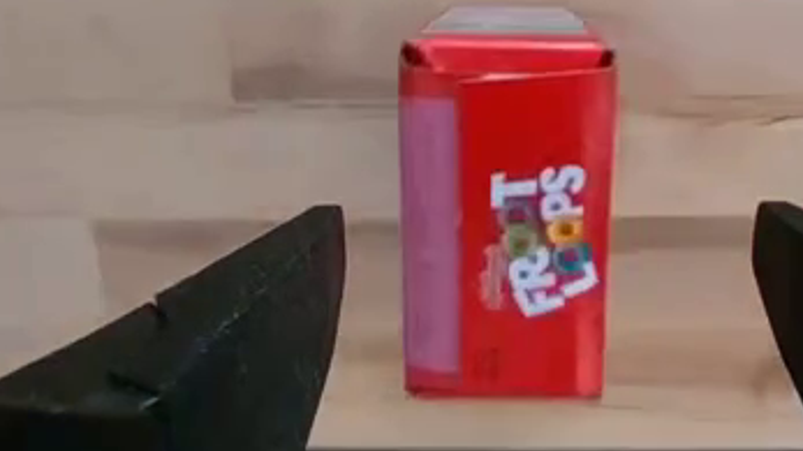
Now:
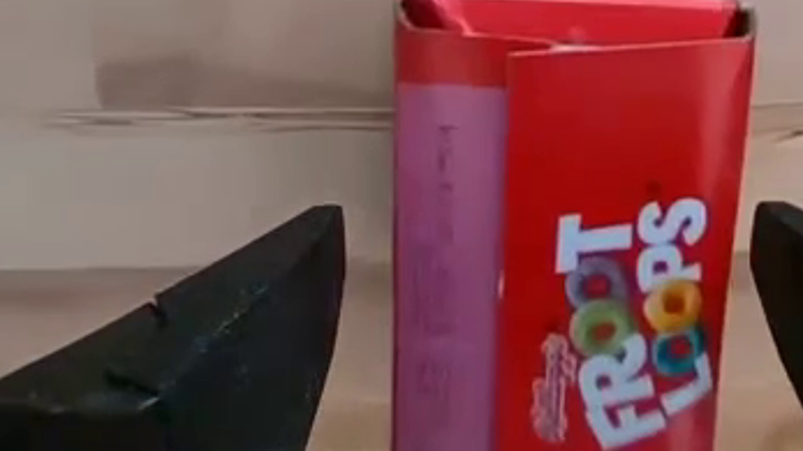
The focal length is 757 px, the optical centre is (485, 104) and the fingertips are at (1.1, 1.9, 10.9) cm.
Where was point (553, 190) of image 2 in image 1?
[487, 160]
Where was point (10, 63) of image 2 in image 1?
[169, 68]
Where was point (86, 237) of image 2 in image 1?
[224, 194]
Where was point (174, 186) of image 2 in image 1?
[286, 157]
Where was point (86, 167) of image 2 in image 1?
[223, 143]
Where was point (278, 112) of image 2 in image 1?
[361, 103]
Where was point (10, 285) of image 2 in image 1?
[171, 230]
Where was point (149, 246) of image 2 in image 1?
[271, 199]
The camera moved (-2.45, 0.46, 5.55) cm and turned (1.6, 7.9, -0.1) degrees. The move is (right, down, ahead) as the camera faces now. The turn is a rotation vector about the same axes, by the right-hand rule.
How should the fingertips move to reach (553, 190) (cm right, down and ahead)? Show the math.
In image 1: (487, 160)
Lens distortion: small
Corrected for the turn = (487, 160) rotated by (-1.6, -7.9, 0.1) degrees = (382, 182)
Parallax in x = 382 - 553 = -171 px
Pixels from centre = 382 - 485 = -103 px
Depth = (focal length × move right - pixels from centre × move ahead) / parallax = (757 × (-2.45) - (-103) × 5.55) / (-171) = (-1854.65 - (-571.65)) / (-171) = -1283 / (-171) = 7.5 cm
Right of the camera = (x - centre x) × depth / focal length = (553 - 485) × 7.5 / 757 = 0.7 cm
Down from the camera = (y - centre y) × depth / focal length = (190 - 104) × 7.5 / 757 = 0.9 cm
From the fingertips = (right, down, depth) - fingertips = (0.7, 0.9, 7.5) - (1.1, 1.9, 10.9) = (-0.4, -1.0, -3.4) cm
Between the fingers? no
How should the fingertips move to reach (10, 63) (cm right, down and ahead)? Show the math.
In image 1: (169, 68)
Lens distortion: small, but the shift is too small to rely on once the turn is undone
Depth ≈ 18.9 cm
Right of the camera = (x - centre x) × depth / focal length = (10 - 485) × 18.9 / 757 = -11.9 cm
Down from the camera = (y - centre y) × depth / focal length = (63 - 104) × 18.9 / 757 = -1.0 cm
From the fingertips = (right, down, depth) - fingertips = (-11.9, -1.0, 18.9) - (1.1, 1.9, 10.9) = (-13.0, -2.9, 8.0) cm
Between the fingers? no
